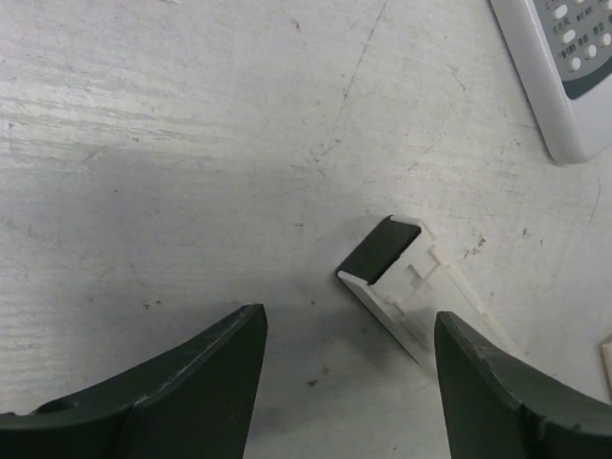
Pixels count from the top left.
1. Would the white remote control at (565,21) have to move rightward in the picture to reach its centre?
No.
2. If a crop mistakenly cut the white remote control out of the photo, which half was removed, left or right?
Right.
